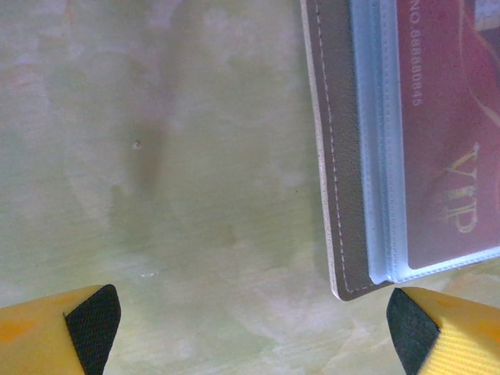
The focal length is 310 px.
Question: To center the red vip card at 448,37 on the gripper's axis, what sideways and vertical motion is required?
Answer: 5.3 centimeters to the right; 6.8 centimeters up

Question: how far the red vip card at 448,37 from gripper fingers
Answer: roughly 9.0 centimeters

